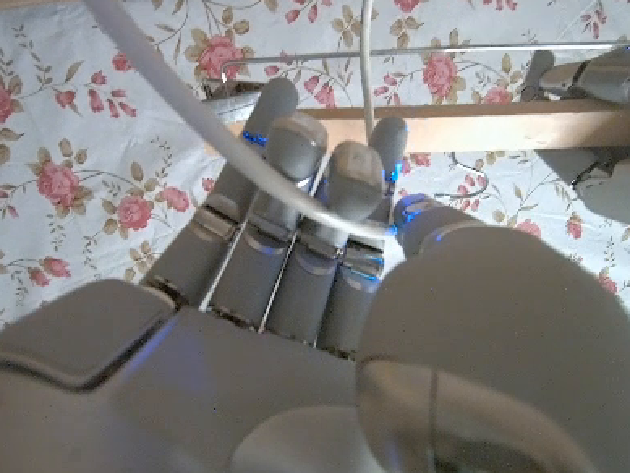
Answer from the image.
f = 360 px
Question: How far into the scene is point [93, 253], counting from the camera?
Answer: Maybe 54 cm.

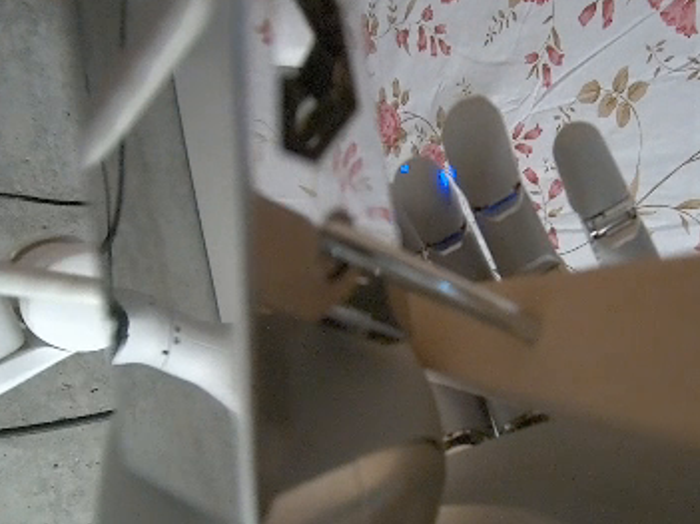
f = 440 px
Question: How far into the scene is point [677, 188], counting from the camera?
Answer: Maybe 39 cm.

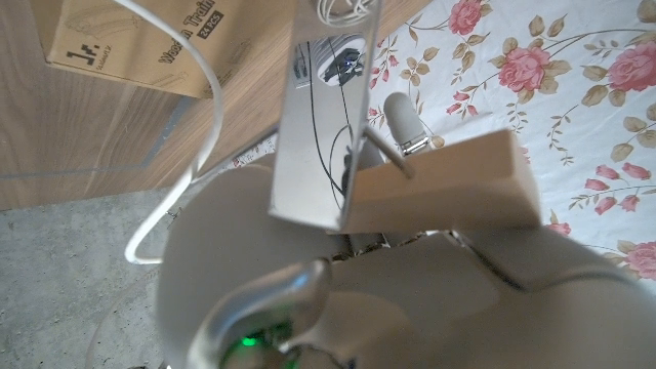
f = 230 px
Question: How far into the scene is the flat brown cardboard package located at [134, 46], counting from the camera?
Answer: Maybe 20 cm.

